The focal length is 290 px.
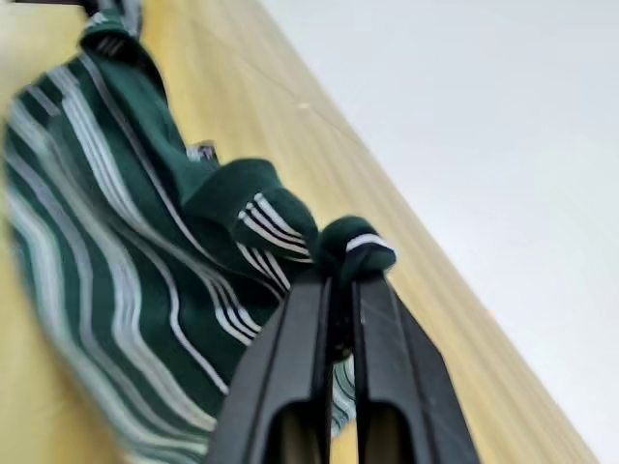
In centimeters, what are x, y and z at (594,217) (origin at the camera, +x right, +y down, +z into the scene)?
(51.1, -5.5, 53.3)

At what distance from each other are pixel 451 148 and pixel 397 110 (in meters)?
0.155

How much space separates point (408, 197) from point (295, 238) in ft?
2.126

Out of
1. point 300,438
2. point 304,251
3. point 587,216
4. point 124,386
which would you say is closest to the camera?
point 300,438

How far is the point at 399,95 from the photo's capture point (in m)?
0.687

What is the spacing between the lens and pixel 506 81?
59.3 centimetres

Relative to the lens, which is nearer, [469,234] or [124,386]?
[124,386]

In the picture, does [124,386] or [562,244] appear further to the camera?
[562,244]

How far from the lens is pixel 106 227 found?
0.199 meters

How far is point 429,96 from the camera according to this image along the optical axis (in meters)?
0.660

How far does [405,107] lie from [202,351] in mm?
692

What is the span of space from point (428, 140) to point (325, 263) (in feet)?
2.238

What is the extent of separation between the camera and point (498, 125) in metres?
0.604

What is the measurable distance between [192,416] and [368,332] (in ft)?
0.540

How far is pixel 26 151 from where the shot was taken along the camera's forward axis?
213 millimetres

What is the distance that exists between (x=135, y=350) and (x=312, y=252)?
158mm

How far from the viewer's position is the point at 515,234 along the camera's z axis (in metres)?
0.600

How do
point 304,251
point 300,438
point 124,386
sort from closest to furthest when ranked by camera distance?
point 300,438 → point 304,251 → point 124,386

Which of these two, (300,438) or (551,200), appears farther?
(551,200)

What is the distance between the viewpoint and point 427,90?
661 mm

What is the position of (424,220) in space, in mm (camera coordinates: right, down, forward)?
(253, -63, 682)

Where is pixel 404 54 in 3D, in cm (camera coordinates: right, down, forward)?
(20.8, -44.9, 68.2)

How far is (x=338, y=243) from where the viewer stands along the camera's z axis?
84 mm
